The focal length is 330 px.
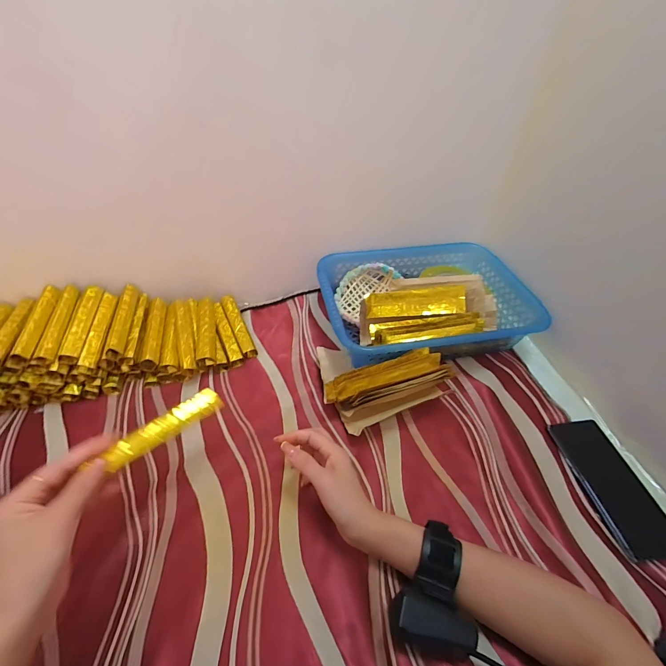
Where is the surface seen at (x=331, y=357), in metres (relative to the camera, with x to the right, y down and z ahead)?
(-0.002, 0.037, 0.511)

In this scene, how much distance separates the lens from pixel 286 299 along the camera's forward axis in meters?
0.634

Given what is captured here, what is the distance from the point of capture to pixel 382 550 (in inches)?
12.26

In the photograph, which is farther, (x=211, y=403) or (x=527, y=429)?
(x=527, y=429)

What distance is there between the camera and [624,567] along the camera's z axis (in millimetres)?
348

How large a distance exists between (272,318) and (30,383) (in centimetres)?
35.1

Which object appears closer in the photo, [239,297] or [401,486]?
[401,486]

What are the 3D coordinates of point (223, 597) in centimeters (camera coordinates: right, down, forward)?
(-10.9, 26.4, 33.3)

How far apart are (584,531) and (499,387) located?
0.196 meters

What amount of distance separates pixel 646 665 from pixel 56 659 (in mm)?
492

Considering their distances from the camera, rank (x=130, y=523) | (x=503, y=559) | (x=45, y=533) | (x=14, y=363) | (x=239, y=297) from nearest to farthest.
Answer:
1. (x=45, y=533)
2. (x=503, y=559)
3. (x=130, y=523)
4. (x=14, y=363)
5. (x=239, y=297)

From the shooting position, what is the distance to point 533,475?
41.2cm

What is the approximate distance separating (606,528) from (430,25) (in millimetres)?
834

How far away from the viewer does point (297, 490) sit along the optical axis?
405 millimetres

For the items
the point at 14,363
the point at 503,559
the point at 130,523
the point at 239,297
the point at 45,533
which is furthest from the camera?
the point at 239,297

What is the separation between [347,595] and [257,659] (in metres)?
0.095

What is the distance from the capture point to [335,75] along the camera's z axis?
71.3 cm

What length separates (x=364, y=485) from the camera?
1.326ft

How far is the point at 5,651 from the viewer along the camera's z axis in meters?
0.228

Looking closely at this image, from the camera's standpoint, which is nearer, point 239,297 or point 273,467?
point 273,467

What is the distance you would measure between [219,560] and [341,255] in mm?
469

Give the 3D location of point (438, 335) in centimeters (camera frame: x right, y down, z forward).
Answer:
(15.2, 0.3, 48.0)

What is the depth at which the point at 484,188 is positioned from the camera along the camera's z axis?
0.759m
